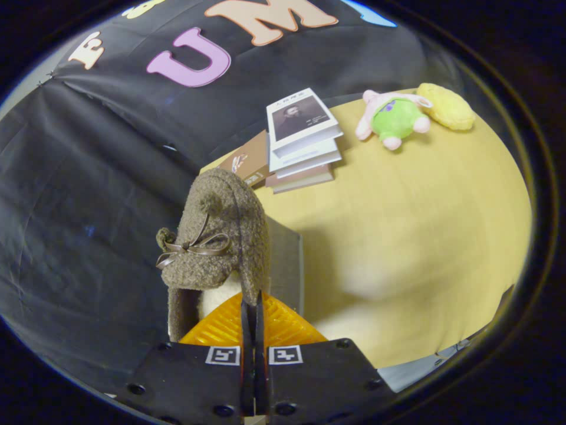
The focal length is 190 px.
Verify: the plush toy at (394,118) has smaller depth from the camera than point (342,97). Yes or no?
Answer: yes
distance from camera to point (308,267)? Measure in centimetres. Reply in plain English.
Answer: Point (308,267) has a depth from the camera of 37.4 cm.
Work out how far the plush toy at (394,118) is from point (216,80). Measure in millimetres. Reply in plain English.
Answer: From the plush toy at (394,118) to point (216,80) it is 672 mm.
